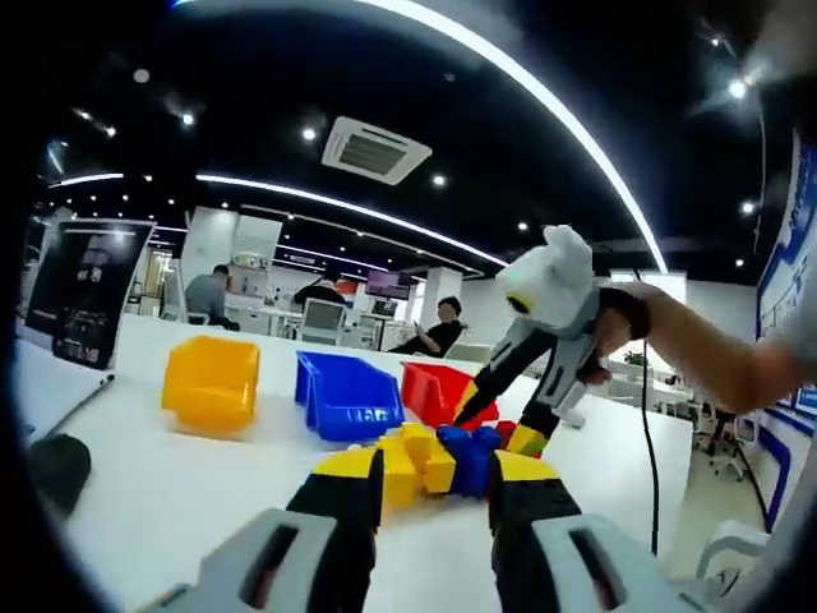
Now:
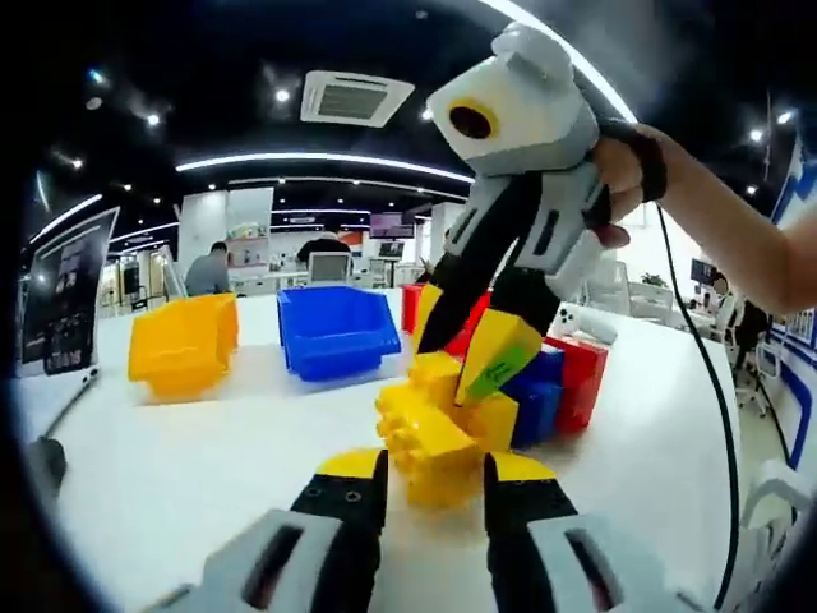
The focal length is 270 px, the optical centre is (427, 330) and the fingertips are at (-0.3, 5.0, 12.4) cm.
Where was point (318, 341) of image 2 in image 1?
[339, 410]
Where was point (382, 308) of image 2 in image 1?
[392, 388]
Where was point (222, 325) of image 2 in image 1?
[251, 374]
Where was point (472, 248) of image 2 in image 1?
[501, 369]
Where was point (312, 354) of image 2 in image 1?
[333, 420]
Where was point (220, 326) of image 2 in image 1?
[249, 375]
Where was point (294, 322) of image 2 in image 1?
[321, 390]
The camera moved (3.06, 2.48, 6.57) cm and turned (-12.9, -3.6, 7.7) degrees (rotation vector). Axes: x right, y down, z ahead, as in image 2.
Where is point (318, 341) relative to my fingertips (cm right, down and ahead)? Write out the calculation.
In image 1: (339, 410)
Lens distortion: small
Corrected for the turn = (339, 410) rotated by (12.9, 3.6, -7.7) degrees = (368, 356)
Parallax in x = 368 - 318 = 50 px
Pixels from centre = 368 - 427 = -59 px
Depth = (focal length * move right - pixels from centre * move ahead) / parallax = (270 * 3.06 - (-59) * 6.57) / 50 = (826.2 - (-387.63)) / 50 = 1213.83 / 50 = 24.3 cm
Right of the camera: about -10.4 cm
Down from the camera: about 1.1 cm
Offset = (right, down, depth) - fingertips = (-10.4, 1.1, 24.3) - (-0.3, 5.0, 12.4) = (-10.1, -3.9, 11.9) cm
Would closing now pinch that exact spot? no
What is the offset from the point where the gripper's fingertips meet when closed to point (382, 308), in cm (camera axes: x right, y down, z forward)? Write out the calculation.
In image 1: (392, 388)
Lens distortion: small
Corrected for the turn = (392, 388) rotated by (12.9, 3.6, -7.7) degrees = (414, 329)
Parallax in x = 414 - 382 = 32 px
Pixels from centre = 414 - 427 = -13 px
Depth = (focal length * move right - pixels from centre * move ahead) / parallax = (270 * 3.06 - (-13) * 6.57) / 32 = (826.2 - (-85.41)) / 32 = 911.61 / 32 = 28.5 cm
Right of the camera = (x - centre x) * depth / focal length = (382 - 427) * 28.5 / 270 = -4.8 cm
Down from the camera = (y - centre y) * depth / focal length = (308 - 330) * 28.5 / 270 = -2.3 cm
Offset = (right, down, depth) - fingertips = (-4.8, -2.3, 28.5) - (-0.3, 5.0, 12.4) = (-4.5, -7.3, 16.1) cm
Would closing now pinch that exact spot? no
